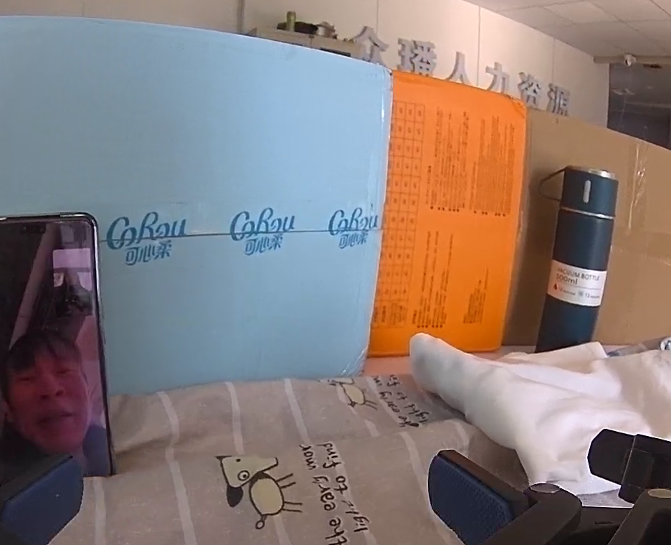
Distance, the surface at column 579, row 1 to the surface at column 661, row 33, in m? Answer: 0.977 m.
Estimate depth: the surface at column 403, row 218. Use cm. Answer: 53.2 cm.
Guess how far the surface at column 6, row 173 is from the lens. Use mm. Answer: 262 mm.
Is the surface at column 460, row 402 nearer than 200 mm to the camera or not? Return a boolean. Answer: False
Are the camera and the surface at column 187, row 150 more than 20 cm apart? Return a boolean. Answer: True
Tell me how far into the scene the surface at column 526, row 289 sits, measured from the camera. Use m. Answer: 0.606 m.
